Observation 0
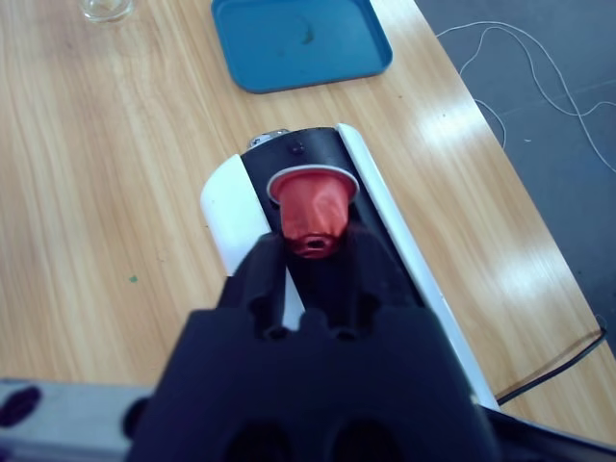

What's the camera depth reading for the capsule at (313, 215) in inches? 4.1 in
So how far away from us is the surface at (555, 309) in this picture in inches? 14.9 in
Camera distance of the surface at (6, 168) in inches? 12.3 in
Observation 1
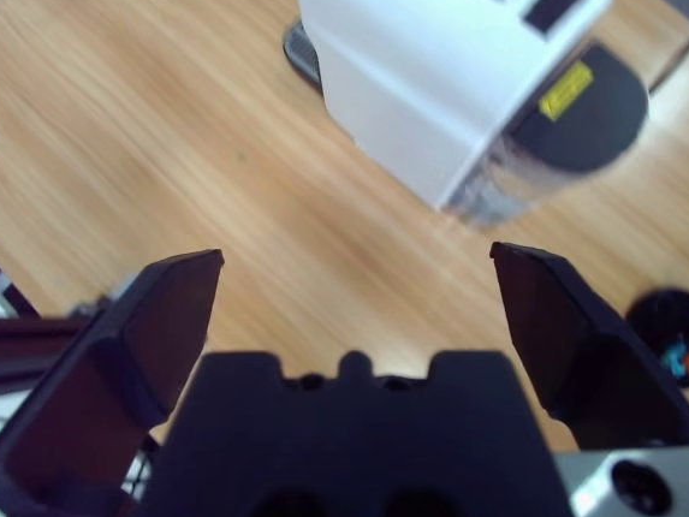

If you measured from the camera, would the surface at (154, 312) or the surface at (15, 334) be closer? the surface at (154, 312)
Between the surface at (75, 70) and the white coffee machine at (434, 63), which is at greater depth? the surface at (75, 70)
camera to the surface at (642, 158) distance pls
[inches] 15.7 in
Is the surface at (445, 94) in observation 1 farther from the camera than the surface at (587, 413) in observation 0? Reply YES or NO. NO
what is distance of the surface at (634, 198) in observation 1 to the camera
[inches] 15.4 in
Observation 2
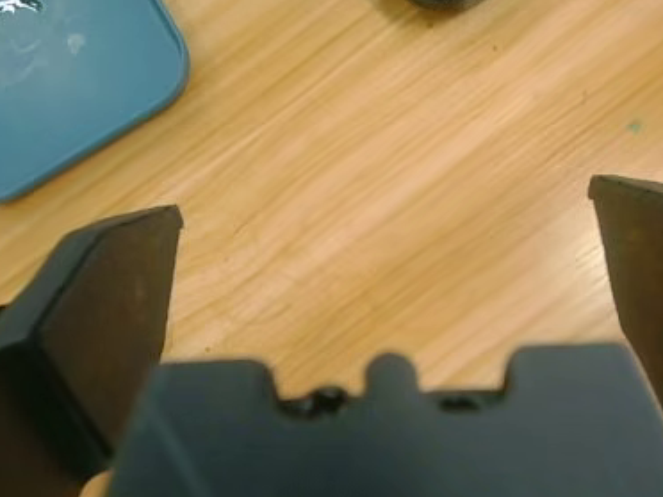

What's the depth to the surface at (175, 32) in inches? 13.5 in
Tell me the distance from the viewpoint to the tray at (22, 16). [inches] 14.8 in
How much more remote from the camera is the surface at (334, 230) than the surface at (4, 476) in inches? 9.4 in
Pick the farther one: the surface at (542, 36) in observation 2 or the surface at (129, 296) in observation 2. the surface at (542, 36) in observation 2
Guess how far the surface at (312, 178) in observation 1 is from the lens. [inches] 16.1 in
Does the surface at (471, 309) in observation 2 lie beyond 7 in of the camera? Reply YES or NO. YES
